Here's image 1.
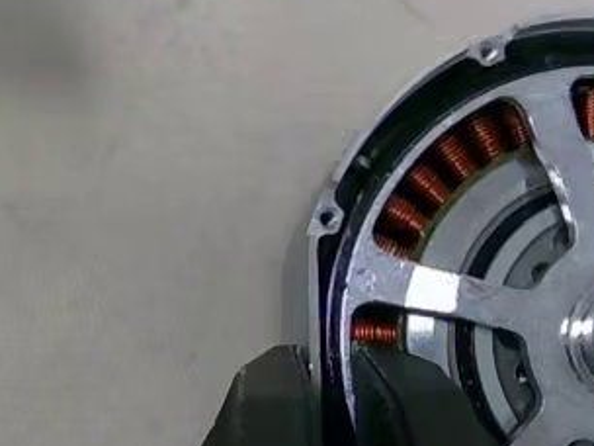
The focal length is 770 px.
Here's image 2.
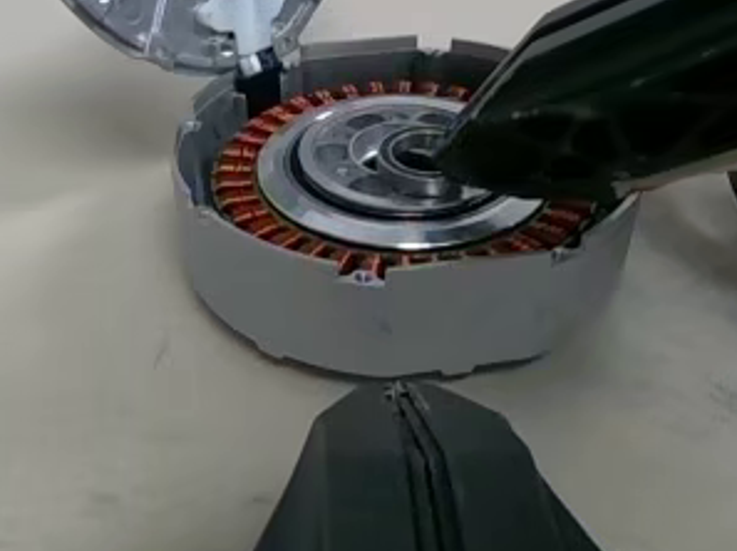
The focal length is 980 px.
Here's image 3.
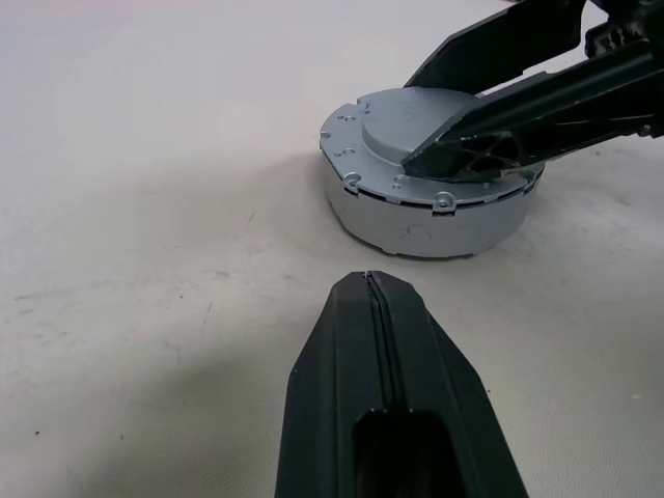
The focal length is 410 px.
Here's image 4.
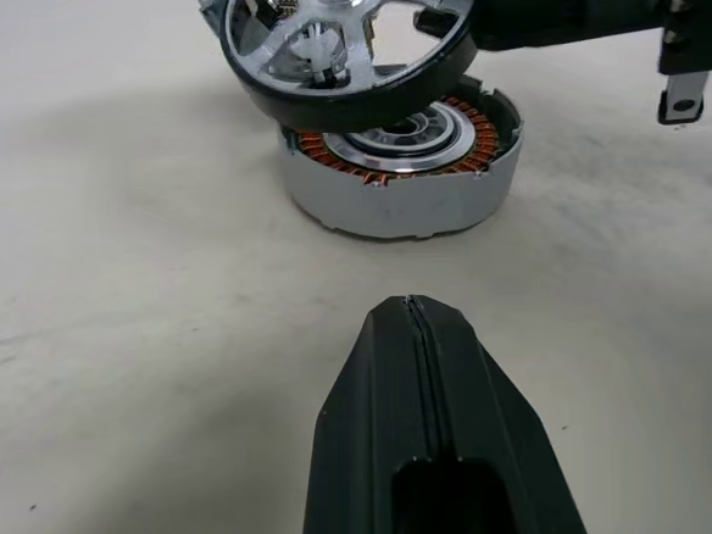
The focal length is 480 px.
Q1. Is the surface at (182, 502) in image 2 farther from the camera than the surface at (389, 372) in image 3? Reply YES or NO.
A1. YES

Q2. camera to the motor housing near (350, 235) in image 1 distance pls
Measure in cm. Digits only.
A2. 10.5

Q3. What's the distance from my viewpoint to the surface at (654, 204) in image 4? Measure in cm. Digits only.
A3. 18.4

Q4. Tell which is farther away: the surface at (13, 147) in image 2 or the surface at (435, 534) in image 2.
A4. surface at (13, 147) in image 2

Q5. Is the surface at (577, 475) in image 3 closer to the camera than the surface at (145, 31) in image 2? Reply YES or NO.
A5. YES

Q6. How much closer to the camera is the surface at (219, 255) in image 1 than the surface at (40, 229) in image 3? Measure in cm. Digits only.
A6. 5.3

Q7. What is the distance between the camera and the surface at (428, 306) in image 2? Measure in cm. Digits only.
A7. 16.6

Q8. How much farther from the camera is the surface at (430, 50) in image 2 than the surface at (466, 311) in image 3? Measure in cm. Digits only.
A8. 9.0

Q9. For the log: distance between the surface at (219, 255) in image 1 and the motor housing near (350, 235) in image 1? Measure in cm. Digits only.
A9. 2.8

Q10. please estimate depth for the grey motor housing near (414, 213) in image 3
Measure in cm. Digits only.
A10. 14.6

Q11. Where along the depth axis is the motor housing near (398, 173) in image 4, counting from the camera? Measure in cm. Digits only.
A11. 16.6

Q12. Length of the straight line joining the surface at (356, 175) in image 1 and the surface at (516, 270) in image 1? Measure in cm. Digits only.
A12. 2.5

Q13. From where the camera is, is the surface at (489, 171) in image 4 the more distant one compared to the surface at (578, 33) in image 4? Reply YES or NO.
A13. YES

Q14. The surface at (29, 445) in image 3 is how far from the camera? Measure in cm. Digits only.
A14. 11.2

